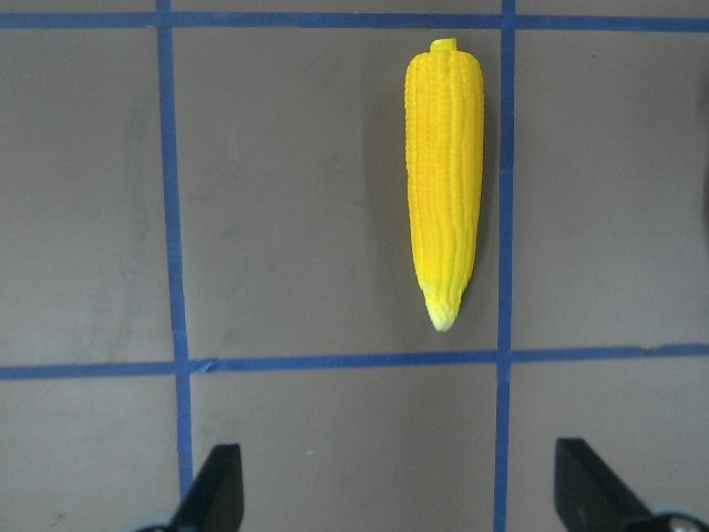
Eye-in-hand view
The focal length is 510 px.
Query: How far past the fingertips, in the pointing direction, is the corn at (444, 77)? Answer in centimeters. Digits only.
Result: 17.2
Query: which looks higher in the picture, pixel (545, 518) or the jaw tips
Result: the jaw tips
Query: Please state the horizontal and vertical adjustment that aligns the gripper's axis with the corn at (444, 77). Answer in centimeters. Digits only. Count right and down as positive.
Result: (4.0, -15.7)
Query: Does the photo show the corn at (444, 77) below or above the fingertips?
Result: above
